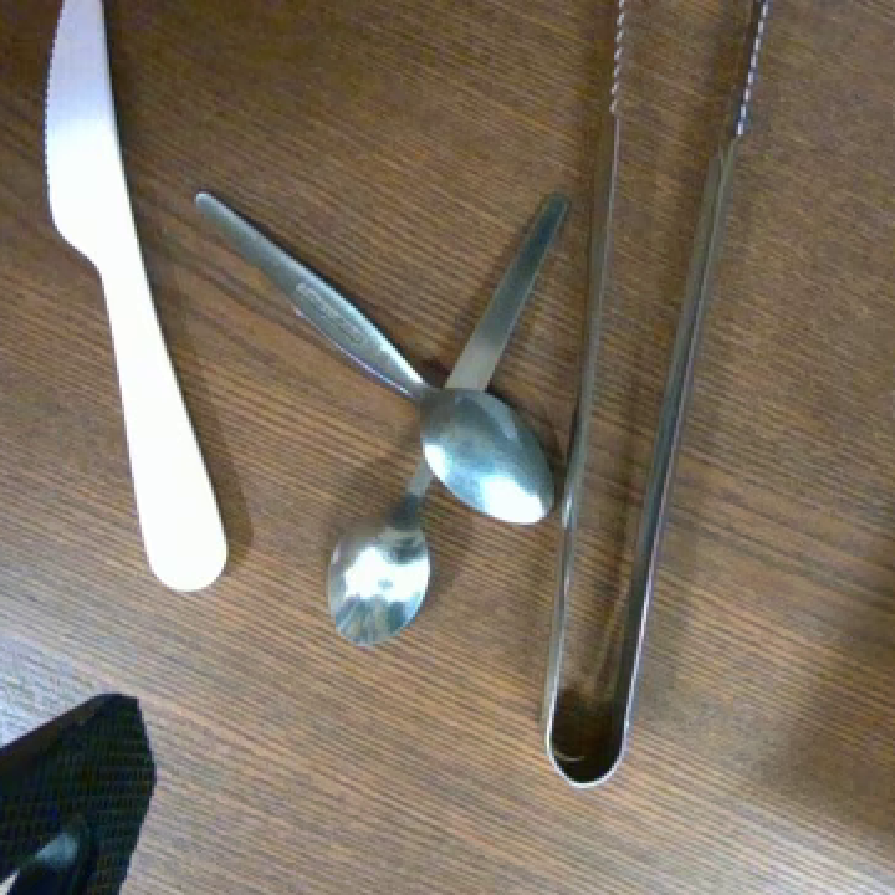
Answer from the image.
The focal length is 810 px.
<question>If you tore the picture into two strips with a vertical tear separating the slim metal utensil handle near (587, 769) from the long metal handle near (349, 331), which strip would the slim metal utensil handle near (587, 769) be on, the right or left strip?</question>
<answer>right</answer>
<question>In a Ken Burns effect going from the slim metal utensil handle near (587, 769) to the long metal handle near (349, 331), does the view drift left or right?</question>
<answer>left</answer>
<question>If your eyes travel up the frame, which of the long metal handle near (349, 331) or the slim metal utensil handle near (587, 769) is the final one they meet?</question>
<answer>the long metal handle</answer>
